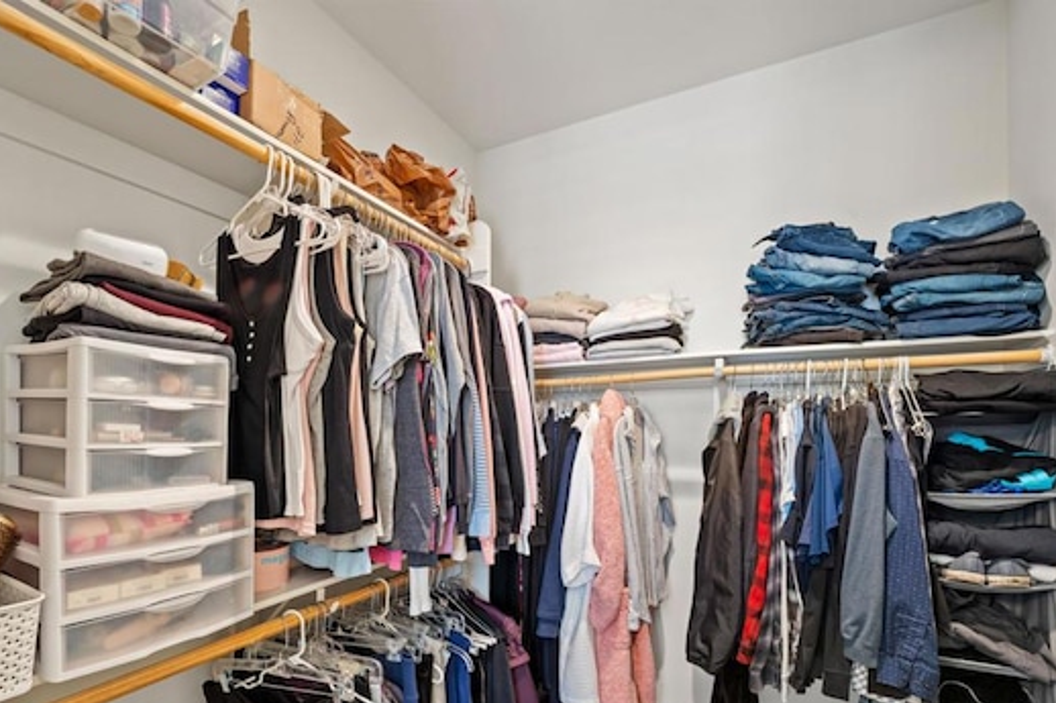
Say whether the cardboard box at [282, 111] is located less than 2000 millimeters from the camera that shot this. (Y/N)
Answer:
Y
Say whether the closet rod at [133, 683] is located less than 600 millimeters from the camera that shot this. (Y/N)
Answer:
N
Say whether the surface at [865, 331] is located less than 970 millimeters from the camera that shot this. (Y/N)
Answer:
N
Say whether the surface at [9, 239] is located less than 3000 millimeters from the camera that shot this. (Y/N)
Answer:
Y
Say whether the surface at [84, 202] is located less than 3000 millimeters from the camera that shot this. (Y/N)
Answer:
Y
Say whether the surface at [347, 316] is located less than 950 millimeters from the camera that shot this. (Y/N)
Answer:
N
